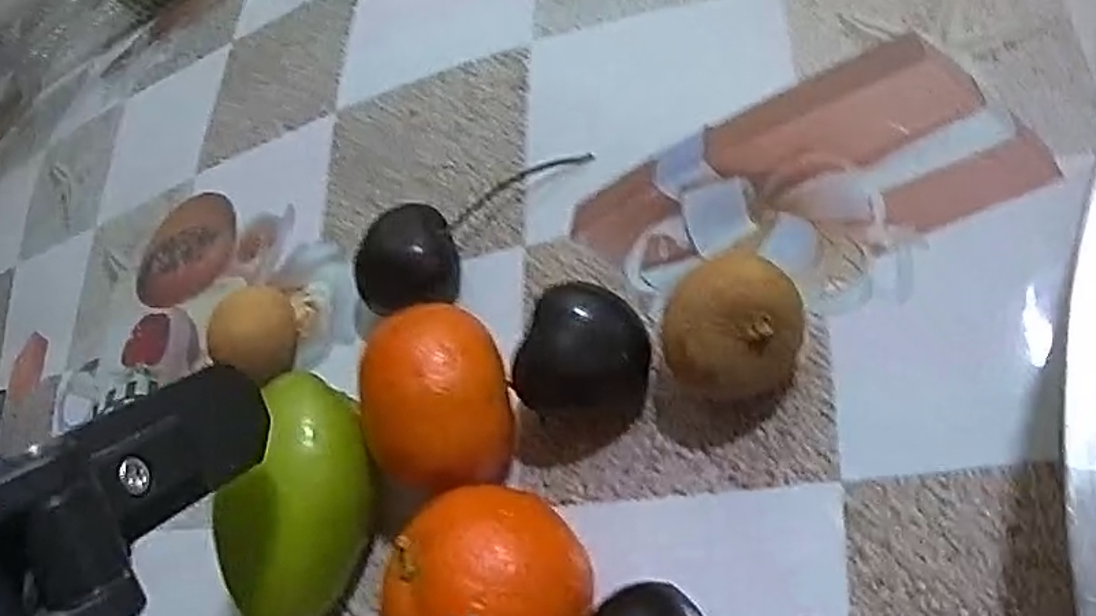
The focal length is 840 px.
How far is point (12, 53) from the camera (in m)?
0.33
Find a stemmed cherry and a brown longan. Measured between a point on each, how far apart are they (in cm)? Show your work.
Stemmed cherry: pixel (403, 260), depth ≈ 18.2 cm
Brown longan: pixel (734, 328), depth ≈ 14.3 cm
Gap across the image ≈ 7.3 cm
Depth gap = 18.2 − 14.3 = 3.9 cm
Total distance = √(gap across the image² + depth gap²) = √(7.3² + 3.9²) = 8.3 cm
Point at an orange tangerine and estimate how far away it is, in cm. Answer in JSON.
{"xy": [485, 577], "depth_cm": 13.5}
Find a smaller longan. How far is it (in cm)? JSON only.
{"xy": [254, 328], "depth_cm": 19.6}
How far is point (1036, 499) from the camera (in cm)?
13.7
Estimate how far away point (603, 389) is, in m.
0.16
